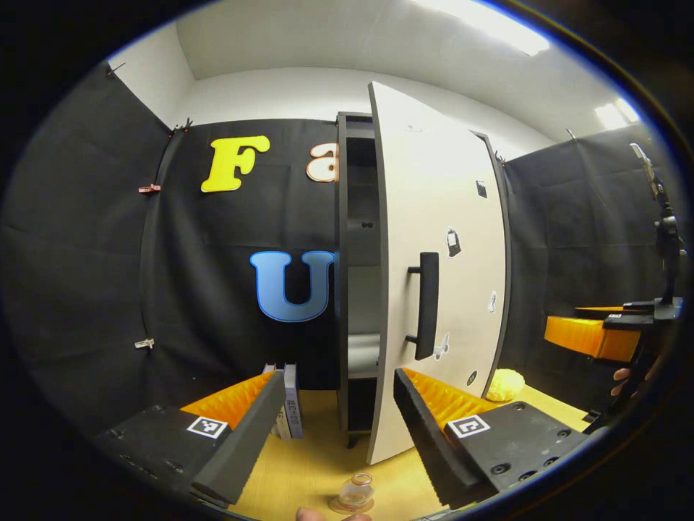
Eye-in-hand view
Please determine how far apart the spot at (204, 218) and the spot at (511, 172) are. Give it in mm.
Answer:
1603 mm
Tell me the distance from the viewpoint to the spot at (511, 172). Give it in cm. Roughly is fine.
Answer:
102 cm
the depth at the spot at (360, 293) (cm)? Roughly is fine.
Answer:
70 cm
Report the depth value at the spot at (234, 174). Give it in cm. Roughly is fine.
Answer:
80 cm
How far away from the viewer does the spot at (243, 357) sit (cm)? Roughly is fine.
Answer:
79 cm
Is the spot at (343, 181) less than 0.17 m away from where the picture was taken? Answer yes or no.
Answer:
no
